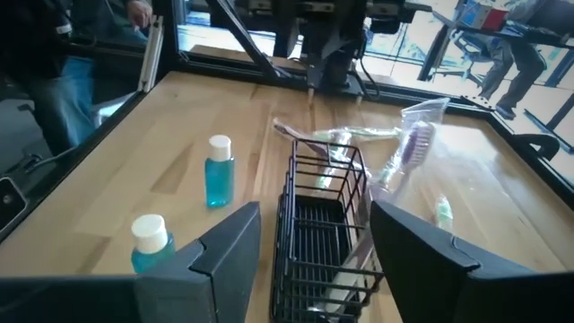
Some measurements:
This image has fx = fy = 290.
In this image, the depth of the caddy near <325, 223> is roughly 33.1 cm.
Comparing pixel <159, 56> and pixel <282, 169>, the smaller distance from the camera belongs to pixel <282, 169>.
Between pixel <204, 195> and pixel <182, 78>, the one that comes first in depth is pixel <204, 195>.
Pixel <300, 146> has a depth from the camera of 47.1 cm.
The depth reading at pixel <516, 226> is 40.2 cm.
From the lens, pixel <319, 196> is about 38.8 cm away.
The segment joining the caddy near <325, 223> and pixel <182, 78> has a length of 44.7 cm.
